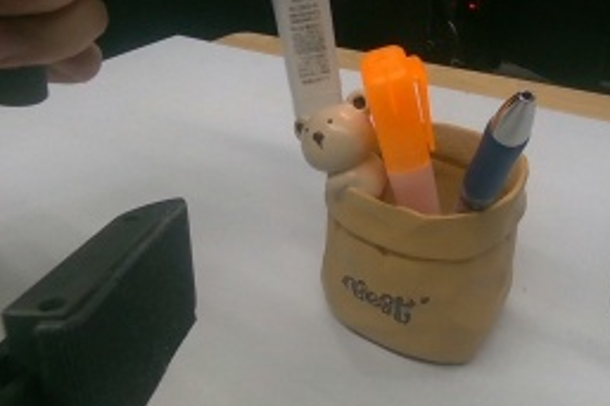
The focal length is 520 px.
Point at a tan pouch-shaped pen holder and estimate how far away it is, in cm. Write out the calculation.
Location: (418, 269)
Endpoints: (329, 222), (511, 256)
Size in pixels = √((511 - 329)² + (256 - 222)²) = 185 px
Actual size ≈ 7.2 cm
Depth = focal length × actual size / size in pixels = 520 × 7.2 / 185 = 20.2 cm
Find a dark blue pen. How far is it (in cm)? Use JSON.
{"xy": [509, 127], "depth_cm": 11.0}
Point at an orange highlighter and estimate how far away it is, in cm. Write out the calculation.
Location: (392, 74)
Endpoints: (378, 133), (430, 127)
Size in pixels = √((430 - 378)² + (133 - 127)²) = 52 px
Actual size ≈ 1.8 cm
Depth = focal length × actual size / size in pixels = 520 × 1.8 / 52 = 18.0 cm
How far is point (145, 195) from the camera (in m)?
0.341
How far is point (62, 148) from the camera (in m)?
0.409
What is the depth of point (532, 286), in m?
0.248
